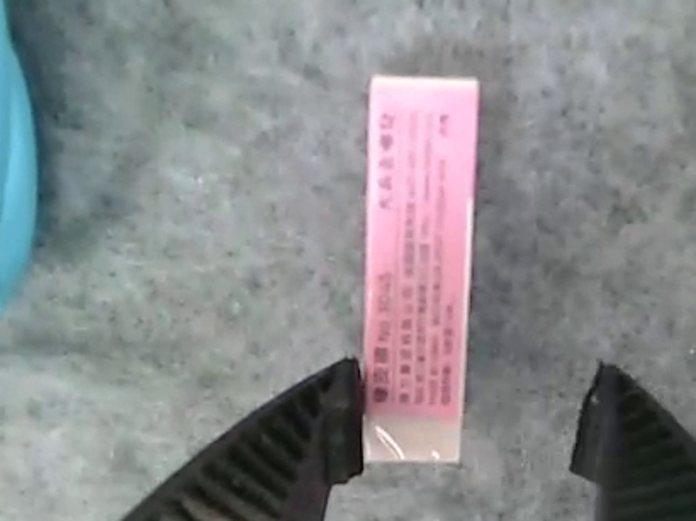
In this image, the depth of point column 89, row 262 is roughly 13.4 centimetres.
The 3D distance between point column 236, row 131 and point column 438, row 236 comes to 3.9 centimetres.
Measured point to point, point column 89, row 262 and point column 594, row 426 are 8.7 centimetres apart.
Between point column 61, row 219 and point column 438, row 236, the one more in the foreground is point column 438, row 236.
Point column 236, row 131 is at a depth of 12.8 centimetres.
The camera sees point column 571, row 374 at a depth of 12.7 centimetres.
The nearer to the camera, of point column 594, row 426 and point column 189, row 301, is point column 594, row 426.
The direct distance between point column 61, row 219 and point column 189, row 301 works out to 2.5 centimetres.
